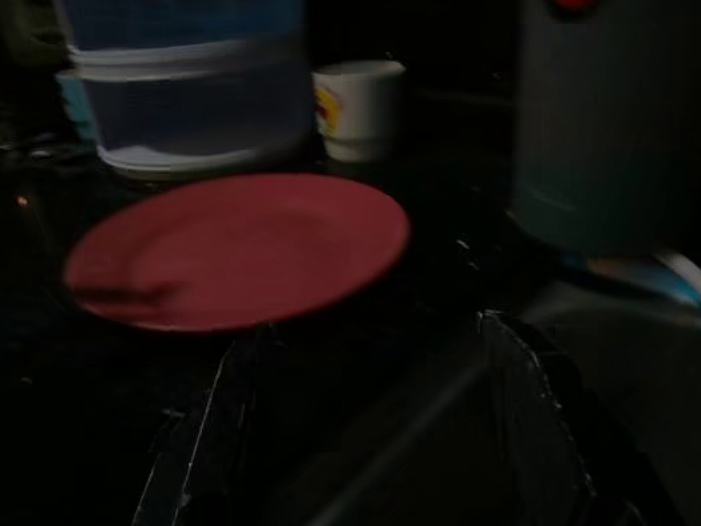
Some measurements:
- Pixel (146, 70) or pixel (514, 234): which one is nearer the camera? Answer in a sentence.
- Of pixel (146, 70) and pixel (514, 234), the one in front from the camera's view is pixel (514, 234).
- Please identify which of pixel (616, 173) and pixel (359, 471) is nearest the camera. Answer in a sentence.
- Of pixel (616, 173) and pixel (359, 471), nearest the camera position is pixel (359, 471).
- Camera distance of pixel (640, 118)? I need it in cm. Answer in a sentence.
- Pixel (640, 118) sits 29.0 cm from the camera.
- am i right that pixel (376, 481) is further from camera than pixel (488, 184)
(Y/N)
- N.
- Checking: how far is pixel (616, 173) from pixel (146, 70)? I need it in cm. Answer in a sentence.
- The straight-line distance between pixel (616, 173) and pixel (146, 70) is 39.7 cm.
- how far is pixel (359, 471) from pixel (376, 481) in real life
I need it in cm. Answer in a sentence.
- The 3D distance between pixel (376, 481) and pixel (359, 471) comes to 1.0 cm.
